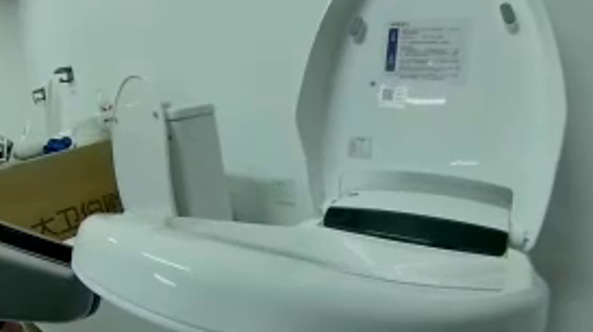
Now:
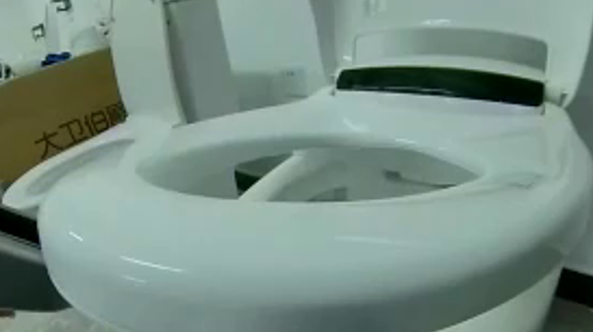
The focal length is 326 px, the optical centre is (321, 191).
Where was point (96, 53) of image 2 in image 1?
[97, 144]
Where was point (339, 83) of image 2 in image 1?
[326, 218]
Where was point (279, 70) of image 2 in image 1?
[271, 179]
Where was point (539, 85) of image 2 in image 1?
[504, 234]
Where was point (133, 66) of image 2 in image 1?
[133, 169]
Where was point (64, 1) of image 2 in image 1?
[67, 73]
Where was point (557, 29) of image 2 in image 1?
[522, 178]
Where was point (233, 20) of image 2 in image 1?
[229, 127]
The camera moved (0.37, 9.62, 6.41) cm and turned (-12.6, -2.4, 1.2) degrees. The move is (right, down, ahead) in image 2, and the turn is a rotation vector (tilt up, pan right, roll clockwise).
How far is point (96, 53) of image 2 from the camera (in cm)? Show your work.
Same point in image 1: (97, 144)
Lens distortion: too large to triangulate
Depth by eye ~ 91.5 cm
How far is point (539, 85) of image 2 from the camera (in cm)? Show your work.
Same point in image 1: (504, 234)
Lens distortion: too large to triangulate
Depth by eye ~ 35.8 cm
